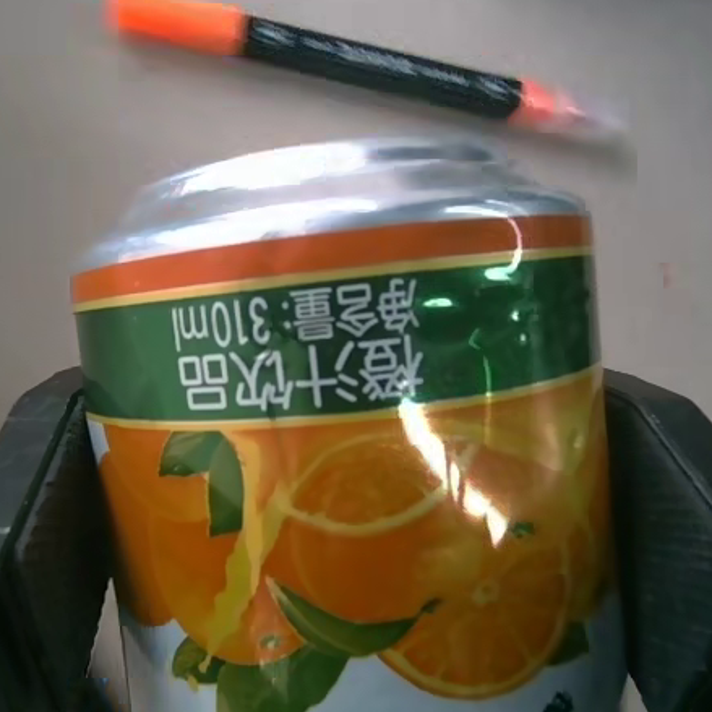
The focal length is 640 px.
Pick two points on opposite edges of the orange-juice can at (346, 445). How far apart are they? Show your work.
Actual size: about 5.5 cm
Endpoints: (99, 465), (604, 425)
Size in the image = sqrt((604 - 99)^2 + (465 - 425)^2) = 507 px
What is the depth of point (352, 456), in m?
0.060
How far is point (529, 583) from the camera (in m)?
0.062
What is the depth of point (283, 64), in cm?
17.3
